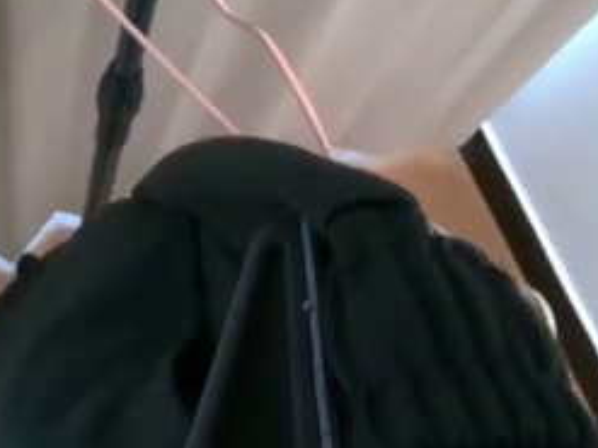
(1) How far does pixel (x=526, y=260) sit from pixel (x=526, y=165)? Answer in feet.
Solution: 0.7 feet
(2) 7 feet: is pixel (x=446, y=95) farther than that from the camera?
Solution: no
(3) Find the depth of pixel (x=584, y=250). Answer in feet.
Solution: 5.1 feet
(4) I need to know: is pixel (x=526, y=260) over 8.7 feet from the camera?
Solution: no
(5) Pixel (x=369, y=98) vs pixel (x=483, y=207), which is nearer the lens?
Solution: pixel (x=369, y=98)
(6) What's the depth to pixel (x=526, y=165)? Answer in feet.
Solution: 5.4 feet
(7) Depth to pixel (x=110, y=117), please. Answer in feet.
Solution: 2.0 feet
